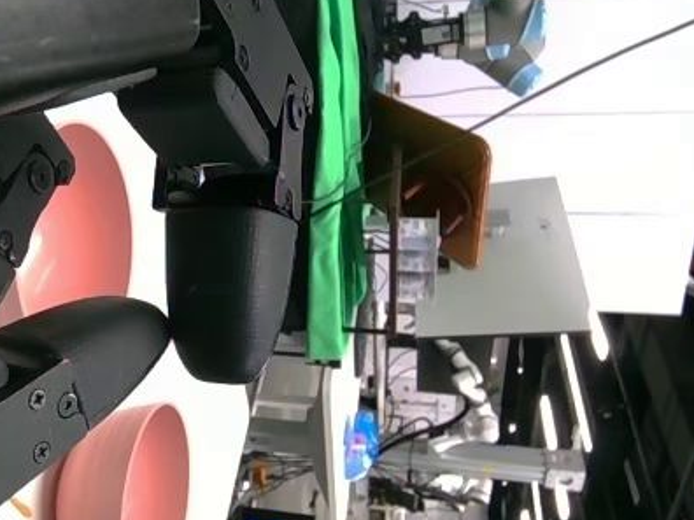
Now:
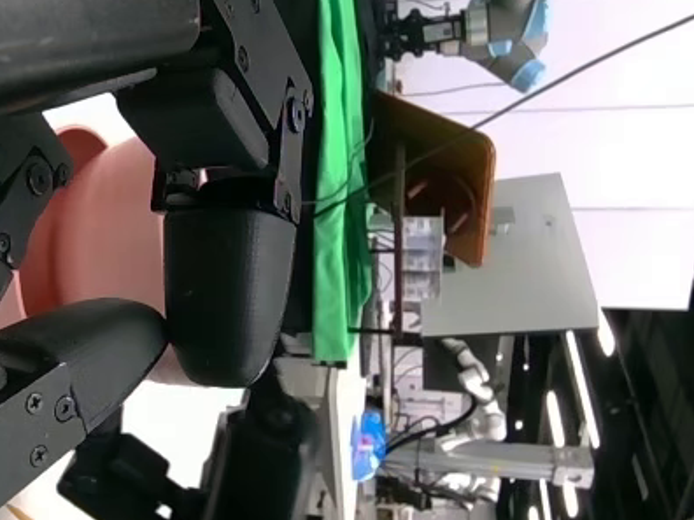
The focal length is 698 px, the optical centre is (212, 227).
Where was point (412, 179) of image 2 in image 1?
[408, 180]
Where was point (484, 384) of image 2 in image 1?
[478, 386]
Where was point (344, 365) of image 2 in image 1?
[338, 364]
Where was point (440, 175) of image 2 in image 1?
[436, 177]
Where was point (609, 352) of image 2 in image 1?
[602, 356]
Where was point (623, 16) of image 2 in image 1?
[620, 22]
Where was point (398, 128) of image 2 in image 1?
[395, 129]
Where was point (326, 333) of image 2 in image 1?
[321, 332]
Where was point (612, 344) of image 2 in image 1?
[606, 348]
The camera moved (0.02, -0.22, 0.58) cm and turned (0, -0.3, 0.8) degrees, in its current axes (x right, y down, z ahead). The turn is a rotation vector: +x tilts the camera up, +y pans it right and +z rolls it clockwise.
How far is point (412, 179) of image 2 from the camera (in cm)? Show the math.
In image 1: (408, 180)
Lens distortion: small
With the camera's turn undone = (408, 180) rotated by (0, 0.3, -0.8) degrees = (411, 177)
Disparity in y = 177 − 179 = -2 px, too small to triangulate
Depth by eye ≈ 123.6 cm
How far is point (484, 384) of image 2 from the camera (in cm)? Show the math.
In image 1: (478, 386)
Lens distortion: small
With the camera's turn undone = (478, 386) rotated by (0, 0.3, -0.8) degrees = (484, 383)
Disparity in y = 383 − 384 = -1 px, too small to triangulate
Depth by eye ≈ 308.5 cm
